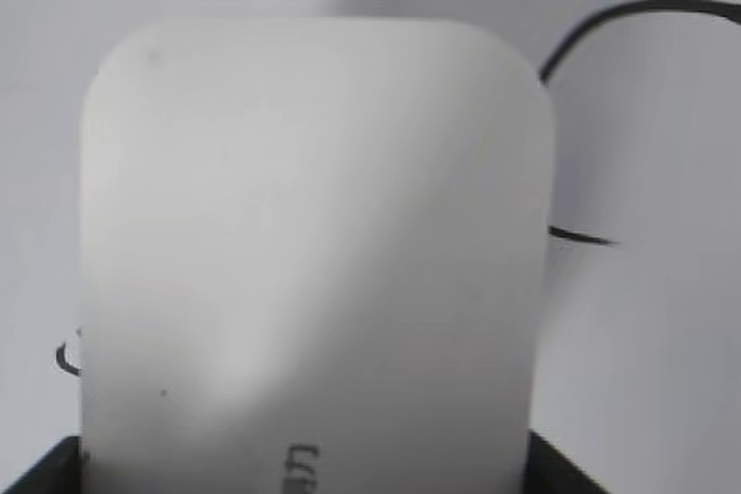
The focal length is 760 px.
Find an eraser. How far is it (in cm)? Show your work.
Position in the image: (307, 333)
Edges: (82, 372), (532, 372)
Apparent span = 532 - 82 = 450 px
Real span ≈ 6.0 cm
Distance from the camera = focal length · real span / apparent span = 760 · 6.0 / 450 = 10.1 cm
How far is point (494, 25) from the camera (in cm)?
22.6
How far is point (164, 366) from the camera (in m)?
0.102
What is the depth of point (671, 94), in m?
0.223
